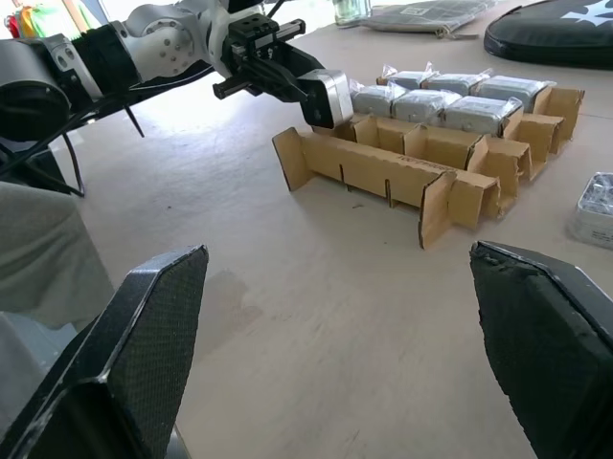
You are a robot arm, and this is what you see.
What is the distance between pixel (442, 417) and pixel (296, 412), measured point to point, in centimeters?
The distance is about 6.6 cm.
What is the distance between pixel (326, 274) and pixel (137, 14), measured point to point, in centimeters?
The distance is about 30.5 cm.
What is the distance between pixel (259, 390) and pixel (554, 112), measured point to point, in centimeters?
The distance is about 29.2 cm.
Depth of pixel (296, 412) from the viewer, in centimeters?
Maybe 17.8 cm.
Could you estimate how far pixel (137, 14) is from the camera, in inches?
Around 13.8 in.
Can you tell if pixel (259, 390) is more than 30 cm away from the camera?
No.
